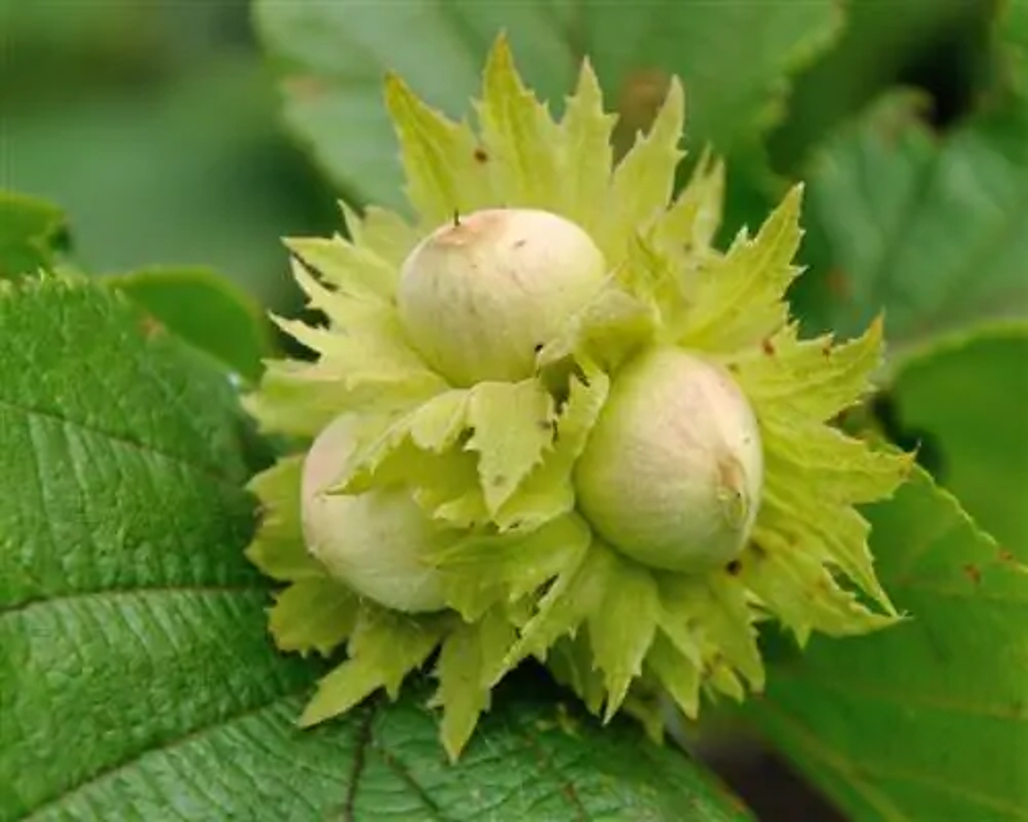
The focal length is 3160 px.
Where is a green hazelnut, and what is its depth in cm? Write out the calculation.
Pixel: (673, 463)
Opposite edges: (673, 348), (675, 570)
Size in the image = sqrt((675 - 673)**2 + (570 - 348)**2) = 222 px
Real size ~ 1.7 cm
Distance = focal length * real size / size in the image = 3160 * 1.7 / 222 = 24.2 cm
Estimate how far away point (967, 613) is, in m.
0.266
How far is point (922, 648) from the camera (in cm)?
27.2
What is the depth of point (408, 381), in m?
0.248
